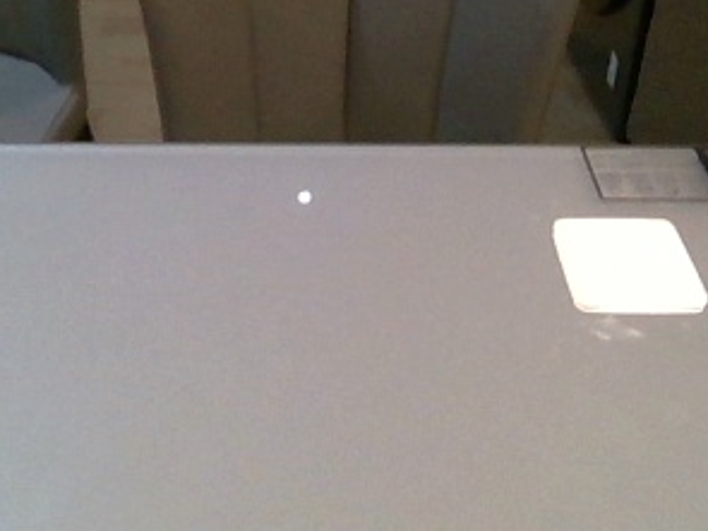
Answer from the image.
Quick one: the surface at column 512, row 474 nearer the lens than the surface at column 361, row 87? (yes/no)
yes
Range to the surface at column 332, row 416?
approx. 582 mm
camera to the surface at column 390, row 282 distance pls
approx. 681 mm
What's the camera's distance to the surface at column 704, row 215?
approx. 761 mm
